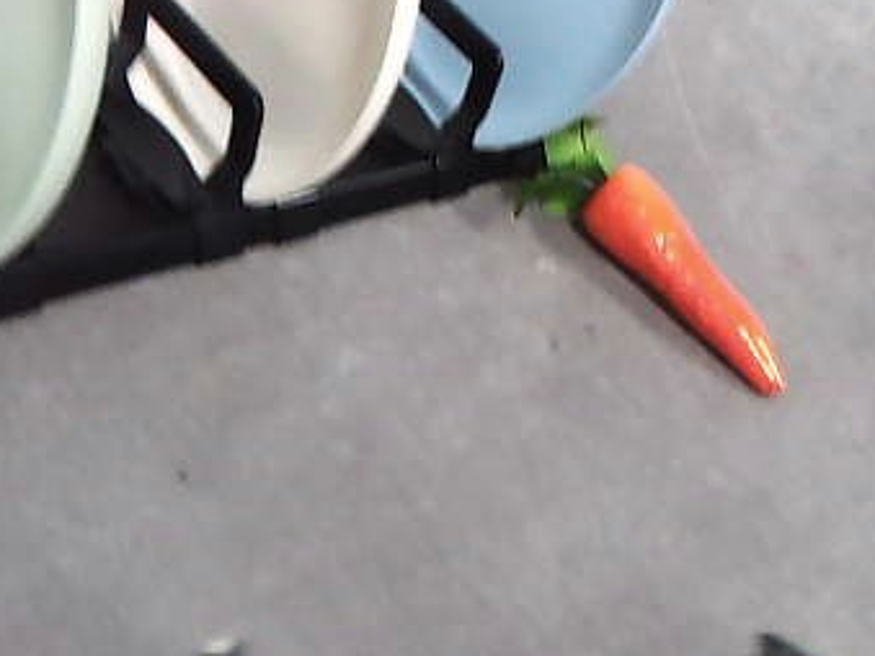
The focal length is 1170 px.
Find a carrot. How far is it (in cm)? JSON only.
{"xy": [625, 213], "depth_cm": 59.5}
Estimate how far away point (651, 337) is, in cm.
58.4
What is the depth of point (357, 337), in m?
0.522
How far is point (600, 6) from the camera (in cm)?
58.5
